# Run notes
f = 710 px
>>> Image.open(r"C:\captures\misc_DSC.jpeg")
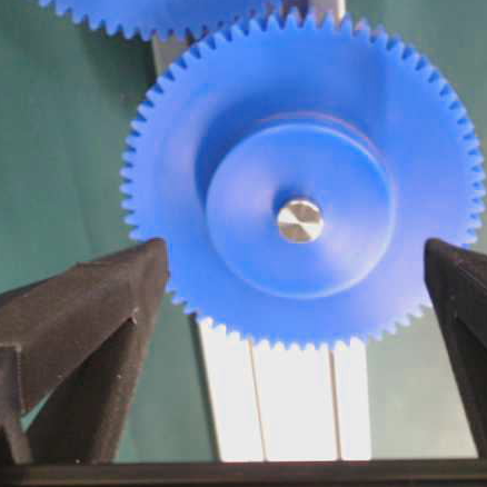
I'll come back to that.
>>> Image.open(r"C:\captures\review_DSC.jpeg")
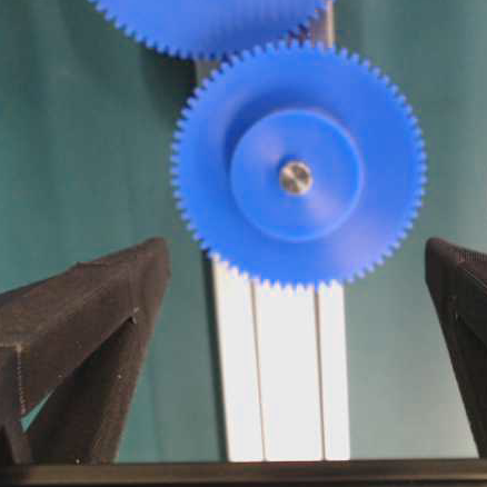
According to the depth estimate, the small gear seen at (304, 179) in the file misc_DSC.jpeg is 7.3 inches from the camera.
